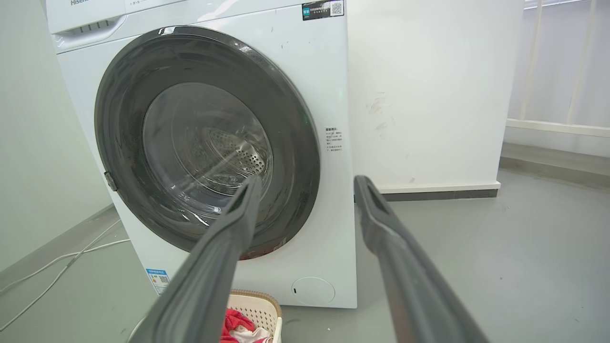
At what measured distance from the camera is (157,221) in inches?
21.56

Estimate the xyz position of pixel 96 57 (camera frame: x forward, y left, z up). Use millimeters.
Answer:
(453, 415, 222)

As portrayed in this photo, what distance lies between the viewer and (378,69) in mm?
925

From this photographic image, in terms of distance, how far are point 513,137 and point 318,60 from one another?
1.52 metres

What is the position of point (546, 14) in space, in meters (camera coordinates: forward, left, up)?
(1.021, -1.149, 0.722)

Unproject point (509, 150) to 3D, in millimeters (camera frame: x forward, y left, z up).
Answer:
(1329, -1209, 100)

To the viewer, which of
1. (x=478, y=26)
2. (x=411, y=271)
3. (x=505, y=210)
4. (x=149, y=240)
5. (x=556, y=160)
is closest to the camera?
(x=411, y=271)

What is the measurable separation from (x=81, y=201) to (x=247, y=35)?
1324 mm

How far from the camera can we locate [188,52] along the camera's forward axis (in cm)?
39.4

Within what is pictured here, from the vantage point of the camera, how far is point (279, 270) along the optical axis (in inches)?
23.41

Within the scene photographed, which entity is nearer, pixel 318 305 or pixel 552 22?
pixel 318 305

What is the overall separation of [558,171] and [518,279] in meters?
0.88

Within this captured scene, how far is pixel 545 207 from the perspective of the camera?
3.039 ft

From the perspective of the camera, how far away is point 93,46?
17.53 inches

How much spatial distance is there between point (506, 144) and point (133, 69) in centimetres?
178.0

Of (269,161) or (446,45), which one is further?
(446,45)

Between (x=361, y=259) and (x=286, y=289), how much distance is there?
0.32 meters

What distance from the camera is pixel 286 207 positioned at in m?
0.47

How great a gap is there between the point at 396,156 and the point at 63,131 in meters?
1.56

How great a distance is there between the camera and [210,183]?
0.58 metres

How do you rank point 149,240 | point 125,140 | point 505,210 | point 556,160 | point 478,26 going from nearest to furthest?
point 125,140 < point 149,240 < point 478,26 < point 505,210 < point 556,160

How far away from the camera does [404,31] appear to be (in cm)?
86.4

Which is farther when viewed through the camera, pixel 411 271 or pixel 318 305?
pixel 318 305
